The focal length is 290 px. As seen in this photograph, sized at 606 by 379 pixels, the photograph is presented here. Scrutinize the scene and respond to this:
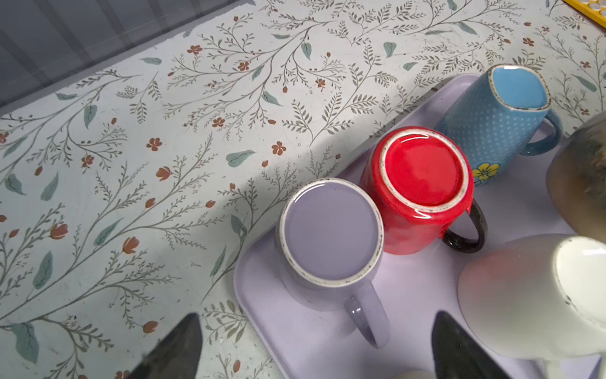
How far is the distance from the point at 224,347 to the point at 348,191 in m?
0.164

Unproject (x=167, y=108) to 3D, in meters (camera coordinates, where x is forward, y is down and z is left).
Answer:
(0.363, -0.094, 0.165)

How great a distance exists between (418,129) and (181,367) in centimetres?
22.2

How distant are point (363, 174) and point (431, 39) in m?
0.279

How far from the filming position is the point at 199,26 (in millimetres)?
419

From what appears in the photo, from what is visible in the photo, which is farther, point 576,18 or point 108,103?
point 576,18

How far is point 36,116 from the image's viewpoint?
360 millimetres

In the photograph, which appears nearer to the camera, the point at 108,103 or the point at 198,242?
the point at 198,242

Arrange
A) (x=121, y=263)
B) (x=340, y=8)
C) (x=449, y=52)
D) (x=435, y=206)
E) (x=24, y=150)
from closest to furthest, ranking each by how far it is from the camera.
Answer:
(x=435, y=206), (x=121, y=263), (x=24, y=150), (x=449, y=52), (x=340, y=8)

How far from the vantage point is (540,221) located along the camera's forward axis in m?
0.297

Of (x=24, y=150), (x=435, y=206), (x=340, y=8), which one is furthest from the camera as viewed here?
(x=340, y=8)

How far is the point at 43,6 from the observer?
34.1cm

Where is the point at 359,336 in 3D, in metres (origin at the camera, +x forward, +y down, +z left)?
(0.262, 0.116, -0.049)

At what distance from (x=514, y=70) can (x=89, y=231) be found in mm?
422

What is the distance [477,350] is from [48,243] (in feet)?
1.201

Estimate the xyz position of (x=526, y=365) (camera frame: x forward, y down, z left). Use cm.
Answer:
(25.2, 13.6, -18.9)

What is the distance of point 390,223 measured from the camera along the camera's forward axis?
236mm

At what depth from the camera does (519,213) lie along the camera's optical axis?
0.301m

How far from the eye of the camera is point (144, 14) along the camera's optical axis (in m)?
0.411

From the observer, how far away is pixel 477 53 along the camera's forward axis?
39.5 cm

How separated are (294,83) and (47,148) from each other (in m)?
0.292

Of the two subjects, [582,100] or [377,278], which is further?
[582,100]

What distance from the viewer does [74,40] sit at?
1.267ft
